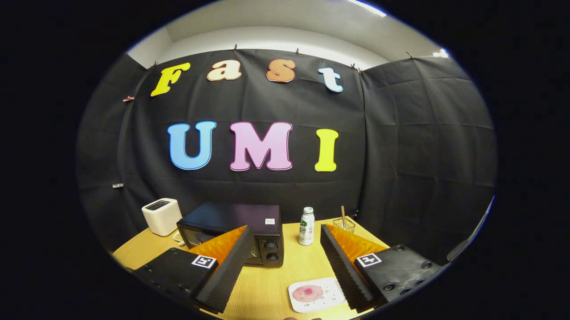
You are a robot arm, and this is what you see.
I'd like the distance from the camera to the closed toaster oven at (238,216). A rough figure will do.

roughly 43 centimeters

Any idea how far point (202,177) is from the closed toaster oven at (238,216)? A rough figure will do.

roughly 45 centimeters

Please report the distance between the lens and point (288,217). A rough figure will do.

roughly 85 centimeters

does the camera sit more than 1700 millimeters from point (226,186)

no

